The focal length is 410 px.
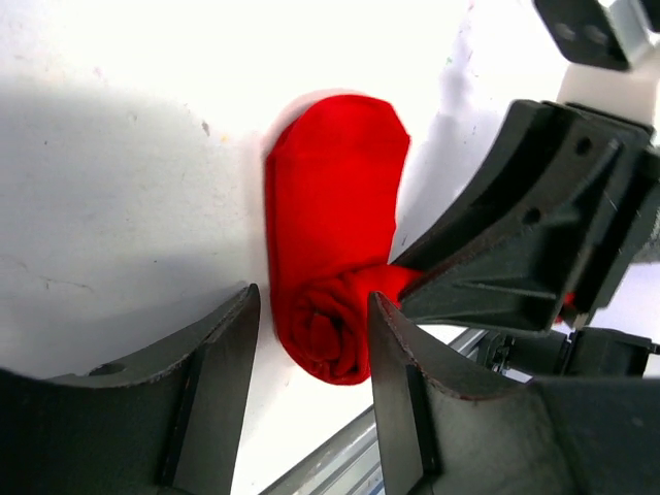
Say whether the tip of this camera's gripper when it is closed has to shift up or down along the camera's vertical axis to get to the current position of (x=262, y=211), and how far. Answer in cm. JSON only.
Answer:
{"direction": "up", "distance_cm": 3.2}

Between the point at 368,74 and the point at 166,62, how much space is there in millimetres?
97

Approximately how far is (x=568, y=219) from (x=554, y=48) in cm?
32.0

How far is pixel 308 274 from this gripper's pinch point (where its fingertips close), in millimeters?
20

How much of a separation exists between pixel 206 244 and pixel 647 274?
74.8cm

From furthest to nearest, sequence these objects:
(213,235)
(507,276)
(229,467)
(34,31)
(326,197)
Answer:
(507,276) > (326,197) > (213,235) > (229,467) > (34,31)

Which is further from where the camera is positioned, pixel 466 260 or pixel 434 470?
pixel 466 260

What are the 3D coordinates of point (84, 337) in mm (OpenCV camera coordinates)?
(-67, 24, 110)

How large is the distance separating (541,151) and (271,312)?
0.493 feet

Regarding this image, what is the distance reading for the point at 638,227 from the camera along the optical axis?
17.1 centimetres

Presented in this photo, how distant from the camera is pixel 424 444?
0.061 metres

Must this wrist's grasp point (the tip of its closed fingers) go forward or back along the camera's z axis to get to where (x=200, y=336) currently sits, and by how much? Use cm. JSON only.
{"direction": "back", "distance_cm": 5.4}

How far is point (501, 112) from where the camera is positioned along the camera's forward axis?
322mm

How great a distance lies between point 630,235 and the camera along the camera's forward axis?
6.75 inches

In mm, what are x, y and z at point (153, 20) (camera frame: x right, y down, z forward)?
(-46, -60, 104)

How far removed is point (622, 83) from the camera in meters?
0.170

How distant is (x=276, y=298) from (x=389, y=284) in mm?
56

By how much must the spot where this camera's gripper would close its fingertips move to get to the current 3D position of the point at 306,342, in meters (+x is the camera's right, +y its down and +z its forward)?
(-0.003, 0.020, 0.017)

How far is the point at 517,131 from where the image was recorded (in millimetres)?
195

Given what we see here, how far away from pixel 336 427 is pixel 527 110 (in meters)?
0.197

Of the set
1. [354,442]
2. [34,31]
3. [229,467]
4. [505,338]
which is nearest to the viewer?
[34,31]

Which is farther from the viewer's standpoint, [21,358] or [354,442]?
[354,442]

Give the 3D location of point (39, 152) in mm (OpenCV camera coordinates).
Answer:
(-67, -23, 92)

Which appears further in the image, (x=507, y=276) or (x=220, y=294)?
(x=507, y=276)

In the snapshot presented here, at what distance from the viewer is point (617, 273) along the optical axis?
183 millimetres

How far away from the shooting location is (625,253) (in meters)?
0.177

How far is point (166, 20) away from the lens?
107mm
